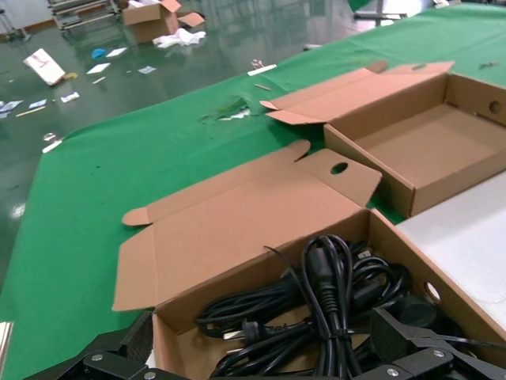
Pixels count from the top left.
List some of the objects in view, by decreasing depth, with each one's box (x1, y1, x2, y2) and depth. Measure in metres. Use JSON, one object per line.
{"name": "blue plastic object", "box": [92, 48, 106, 59], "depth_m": 4.252}
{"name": "open brown cardboard box", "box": [123, 0, 204, 44], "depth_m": 3.967}
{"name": "white crumpled plastic bag", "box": [153, 28, 206, 48], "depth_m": 3.834}
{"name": "white paper sheet", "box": [86, 63, 111, 74], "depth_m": 3.758}
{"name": "open brown cardboard box", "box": [261, 63, 506, 217], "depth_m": 0.479}
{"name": "open brown cardboard box", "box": [113, 141, 506, 380], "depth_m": 0.363}

